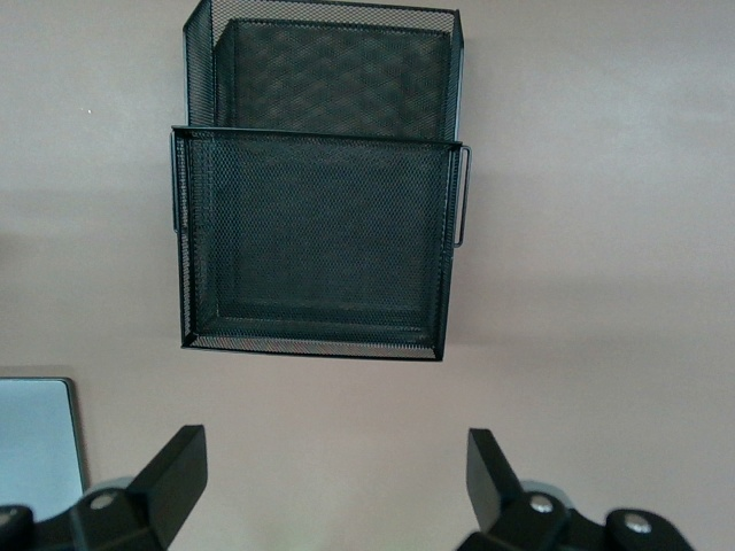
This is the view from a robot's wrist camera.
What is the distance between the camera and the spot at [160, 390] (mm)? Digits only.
585
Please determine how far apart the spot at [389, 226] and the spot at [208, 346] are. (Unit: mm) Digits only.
231
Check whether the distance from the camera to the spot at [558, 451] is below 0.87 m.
Yes.
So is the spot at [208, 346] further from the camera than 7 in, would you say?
Yes.
